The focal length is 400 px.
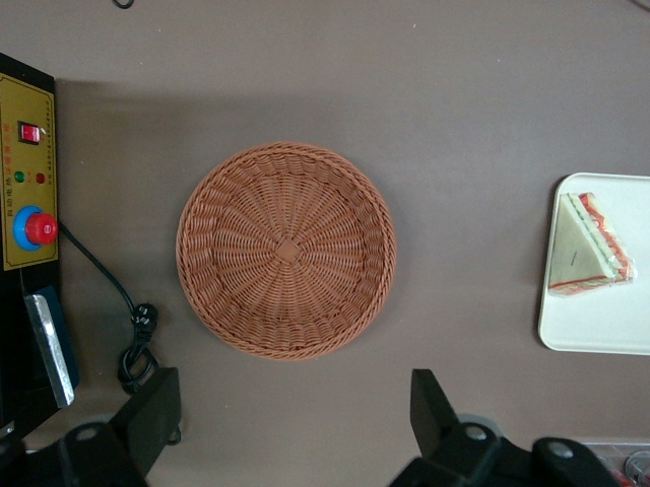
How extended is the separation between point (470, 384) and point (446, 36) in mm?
512

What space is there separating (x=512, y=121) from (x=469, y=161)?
3.24 inches

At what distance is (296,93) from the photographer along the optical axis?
0.553 m

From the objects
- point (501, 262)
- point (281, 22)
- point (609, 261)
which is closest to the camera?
point (609, 261)

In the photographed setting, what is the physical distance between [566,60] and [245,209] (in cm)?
49.8

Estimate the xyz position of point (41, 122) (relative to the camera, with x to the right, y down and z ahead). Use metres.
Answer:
(-0.383, -0.169, 0.523)

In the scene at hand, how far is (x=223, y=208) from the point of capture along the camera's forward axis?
553 millimetres

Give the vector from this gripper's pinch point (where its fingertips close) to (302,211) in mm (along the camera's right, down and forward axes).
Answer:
(-24, -105, 395)

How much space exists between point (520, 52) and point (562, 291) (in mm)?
347

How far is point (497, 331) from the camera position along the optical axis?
23.42 inches

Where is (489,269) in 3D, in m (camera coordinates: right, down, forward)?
(0.240, 0.031, 0.584)

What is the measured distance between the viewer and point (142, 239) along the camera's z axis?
0.576 m

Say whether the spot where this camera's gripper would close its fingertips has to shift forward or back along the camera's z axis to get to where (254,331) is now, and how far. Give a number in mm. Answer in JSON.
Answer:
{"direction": "forward", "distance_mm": 391}

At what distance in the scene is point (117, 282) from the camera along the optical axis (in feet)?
1.909

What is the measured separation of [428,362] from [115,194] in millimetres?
527

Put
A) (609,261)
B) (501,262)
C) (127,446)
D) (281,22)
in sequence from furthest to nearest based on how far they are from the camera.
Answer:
(501,262) > (281,22) > (609,261) > (127,446)

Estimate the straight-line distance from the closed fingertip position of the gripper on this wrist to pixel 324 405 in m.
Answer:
0.483

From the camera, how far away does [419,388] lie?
0.435 ft

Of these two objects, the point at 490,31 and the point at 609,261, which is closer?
the point at 609,261

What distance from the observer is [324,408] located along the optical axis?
608 millimetres

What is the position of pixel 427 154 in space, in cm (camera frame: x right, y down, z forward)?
(14.2, -13.5, 56.4)

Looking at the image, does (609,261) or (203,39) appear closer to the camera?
(609,261)

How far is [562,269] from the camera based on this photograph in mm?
554

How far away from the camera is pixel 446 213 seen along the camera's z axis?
0.574 metres

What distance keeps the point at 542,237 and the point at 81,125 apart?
687 millimetres

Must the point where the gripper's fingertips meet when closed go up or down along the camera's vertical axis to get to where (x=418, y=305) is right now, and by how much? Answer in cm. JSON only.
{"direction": "down", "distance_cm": 3.3}

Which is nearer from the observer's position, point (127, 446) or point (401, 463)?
point (127, 446)
